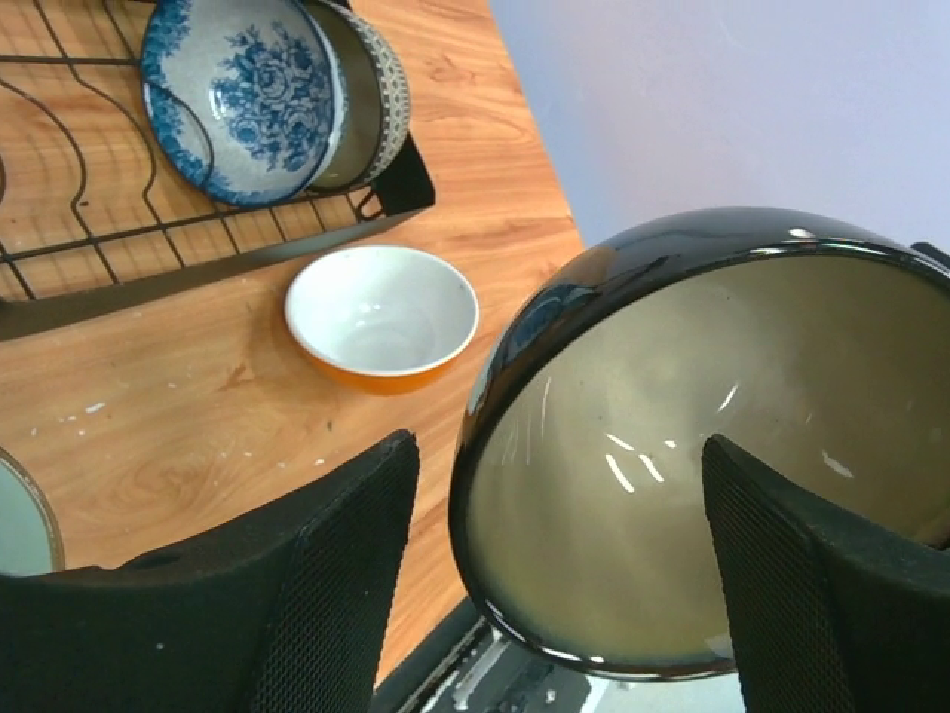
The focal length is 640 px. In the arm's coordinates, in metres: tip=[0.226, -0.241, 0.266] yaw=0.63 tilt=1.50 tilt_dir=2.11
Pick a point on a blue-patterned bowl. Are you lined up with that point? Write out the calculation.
Blue-patterned bowl: pixel (245, 97)
Where the gripper would land, going straight down: (557, 442)
Gap right in the picture ~ -0.040 m
Gap up in the picture ~ 0.271 m
Picture right, in the arm's axes = (cos(yaw), sin(yaw)) = (cos(0.63), sin(0.63)) = (0.808, 0.589)
Picture up, in the arm's axes = (-sin(yaw), cos(yaw)) = (-0.589, 0.808)
Move = gap right * picture right + gap up * picture up = -0.040 * (0.808, 0.589) + 0.271 * (-0.589, 0.808) = (-0.192, 0.195) m
Target = tip + move = (0.226, -0.241) + (-0.192, 0.195) = (0.034, -0.046) m
Length of the move = sqrt((-0.192)**2 + 0.195**2) = 0.274 m
Lined up (within 0.02 m)? 0.274 >= 0.02, so no
